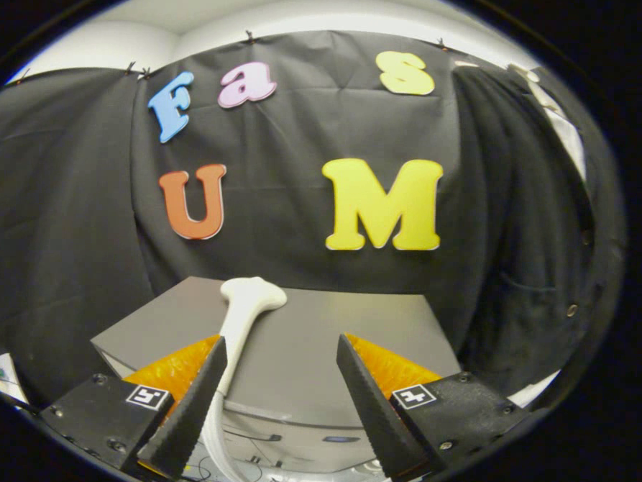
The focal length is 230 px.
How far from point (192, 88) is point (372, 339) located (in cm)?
103.0

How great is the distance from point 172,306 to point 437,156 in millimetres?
818

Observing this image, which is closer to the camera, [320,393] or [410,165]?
[320,393]

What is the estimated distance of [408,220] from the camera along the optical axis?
67.4cm

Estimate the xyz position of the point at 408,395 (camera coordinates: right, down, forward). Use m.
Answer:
(0.039, 0.070, 0.068)

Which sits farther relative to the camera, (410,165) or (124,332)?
(410,165)

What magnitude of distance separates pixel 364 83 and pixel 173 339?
0.874 meters

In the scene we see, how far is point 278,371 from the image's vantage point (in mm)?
224

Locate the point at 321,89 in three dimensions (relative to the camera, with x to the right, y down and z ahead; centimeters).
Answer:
(2.6, -54.3, 57.4)

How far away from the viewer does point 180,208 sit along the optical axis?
27.85 inches

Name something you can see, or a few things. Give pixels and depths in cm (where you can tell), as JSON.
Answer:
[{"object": "dark garment", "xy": [517, 222]}, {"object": "white garment steamer", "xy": [246, 310], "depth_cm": 29.1}, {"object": "black cloth wall", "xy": [57, 222]}, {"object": "grey table", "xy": [305, 355], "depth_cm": 25.7}]

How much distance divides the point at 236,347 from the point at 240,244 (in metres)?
0.551

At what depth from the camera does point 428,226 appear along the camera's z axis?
26.50 inches

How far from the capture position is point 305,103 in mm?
592

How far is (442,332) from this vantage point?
0.960ft

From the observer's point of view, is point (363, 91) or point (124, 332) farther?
point (363, 91)

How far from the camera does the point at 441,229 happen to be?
670 millimetres

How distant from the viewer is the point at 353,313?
1.200 feet
